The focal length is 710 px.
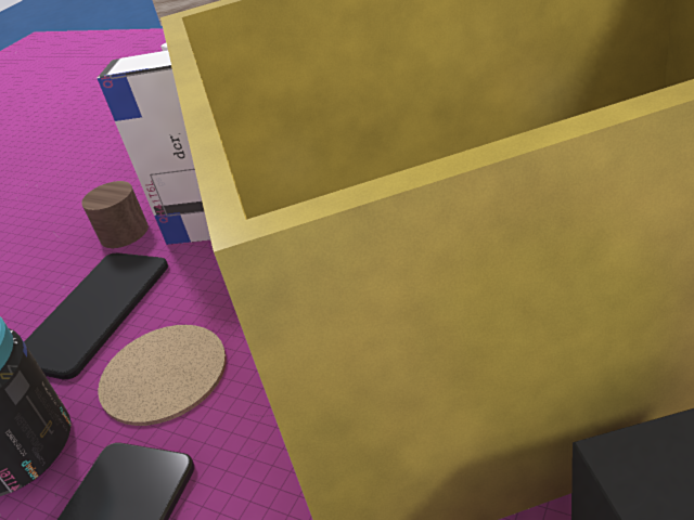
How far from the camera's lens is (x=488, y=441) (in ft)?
1.13

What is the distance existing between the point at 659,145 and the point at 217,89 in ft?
1.06

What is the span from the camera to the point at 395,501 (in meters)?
0.35

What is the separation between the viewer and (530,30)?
548mm

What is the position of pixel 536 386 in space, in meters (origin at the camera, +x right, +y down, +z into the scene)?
(0.087, 0.058, 0.330)

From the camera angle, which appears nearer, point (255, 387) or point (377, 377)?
point (377, 377)

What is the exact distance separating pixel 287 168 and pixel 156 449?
23.3cm

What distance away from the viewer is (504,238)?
10.83 inches

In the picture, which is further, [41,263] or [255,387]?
[41,263]

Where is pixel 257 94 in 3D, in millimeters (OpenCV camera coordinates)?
(-66, -121, 515)

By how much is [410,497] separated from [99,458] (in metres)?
0.22

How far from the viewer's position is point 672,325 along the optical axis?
33.2cm

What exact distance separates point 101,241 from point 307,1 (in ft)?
1.06

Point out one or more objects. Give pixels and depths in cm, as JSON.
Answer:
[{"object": "coaster", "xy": [162, 375], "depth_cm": 51.5}, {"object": "cylinder", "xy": [115, 215], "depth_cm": 65.3}, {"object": "phone", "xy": [92, 313], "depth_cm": 58.3}]

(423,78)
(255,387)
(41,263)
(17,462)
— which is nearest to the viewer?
(17,462)

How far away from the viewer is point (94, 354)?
0.55 meters

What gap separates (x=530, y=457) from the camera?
0.36 metres

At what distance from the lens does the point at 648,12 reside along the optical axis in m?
0.57
